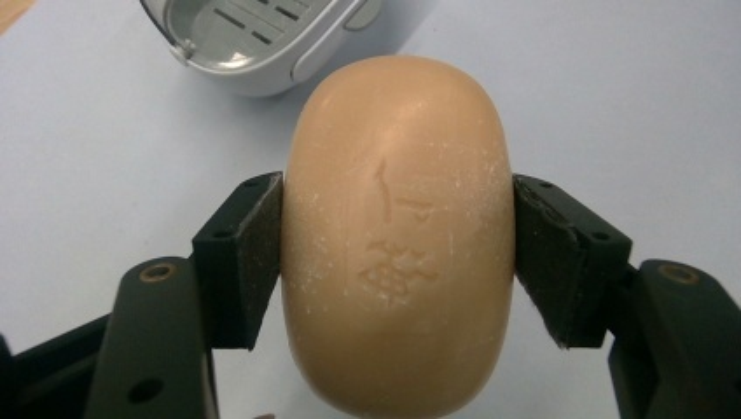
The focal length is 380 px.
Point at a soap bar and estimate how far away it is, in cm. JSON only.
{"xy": [397, 248], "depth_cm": 7.7}
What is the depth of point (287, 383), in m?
0.182
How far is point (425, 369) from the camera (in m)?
0.080
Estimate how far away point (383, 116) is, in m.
0.082
